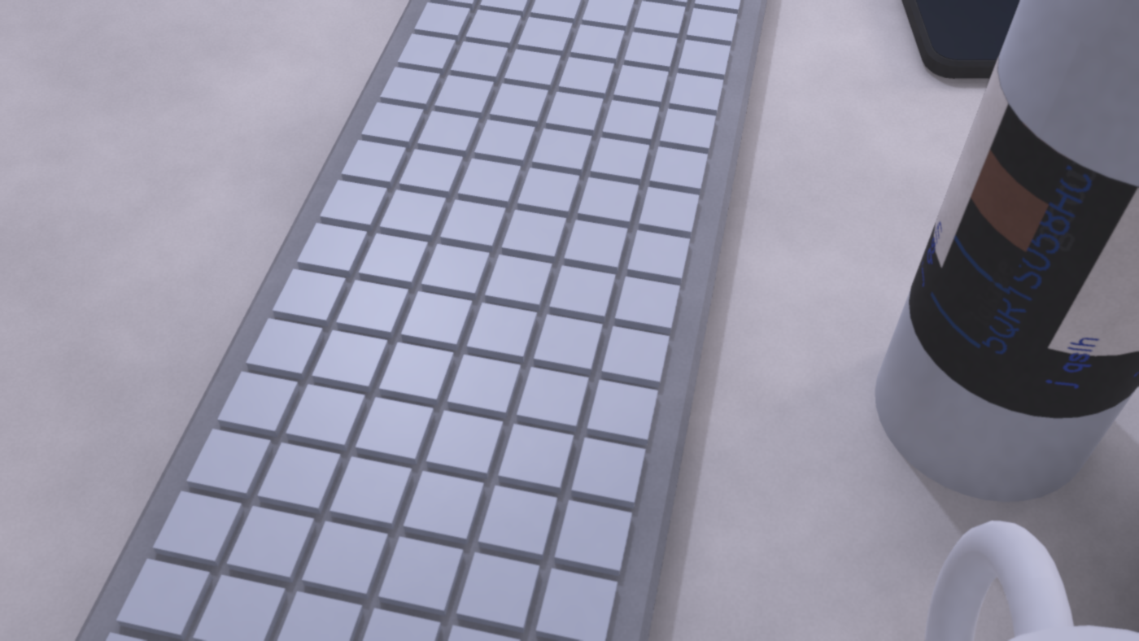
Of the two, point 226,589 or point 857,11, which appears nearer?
point 226,589

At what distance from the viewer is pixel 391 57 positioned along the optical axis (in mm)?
393

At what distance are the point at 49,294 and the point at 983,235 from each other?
267 mm

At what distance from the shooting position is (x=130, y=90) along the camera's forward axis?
15.83 inches

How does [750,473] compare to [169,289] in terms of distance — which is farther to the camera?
[169,289]

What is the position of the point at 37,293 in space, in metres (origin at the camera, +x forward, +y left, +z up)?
(0.342, 0.162, 0.008)

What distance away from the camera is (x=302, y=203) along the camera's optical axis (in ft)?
1.205

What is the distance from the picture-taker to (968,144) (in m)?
0.250

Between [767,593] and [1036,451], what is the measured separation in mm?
76

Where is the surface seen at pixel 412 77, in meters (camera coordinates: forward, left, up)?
(0.382, 0.054, 0.083)

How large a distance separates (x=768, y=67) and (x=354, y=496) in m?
0.230

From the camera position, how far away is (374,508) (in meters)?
0.278

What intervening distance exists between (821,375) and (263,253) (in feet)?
0.577

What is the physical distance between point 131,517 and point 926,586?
8.12 inches

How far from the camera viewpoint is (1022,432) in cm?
27.5

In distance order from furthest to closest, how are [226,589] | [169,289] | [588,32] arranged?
[588,32]
[169,289]
[226,589]

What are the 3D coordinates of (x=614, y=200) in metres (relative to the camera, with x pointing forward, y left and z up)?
(0.346, -0.014, 0.037)

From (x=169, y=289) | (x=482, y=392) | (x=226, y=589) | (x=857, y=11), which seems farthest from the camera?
(x=857, y=11)

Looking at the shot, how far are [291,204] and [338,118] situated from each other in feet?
0.143

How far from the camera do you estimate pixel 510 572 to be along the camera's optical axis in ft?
0.877

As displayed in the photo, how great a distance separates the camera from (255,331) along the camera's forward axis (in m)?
0.316

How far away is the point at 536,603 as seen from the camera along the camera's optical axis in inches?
10.45
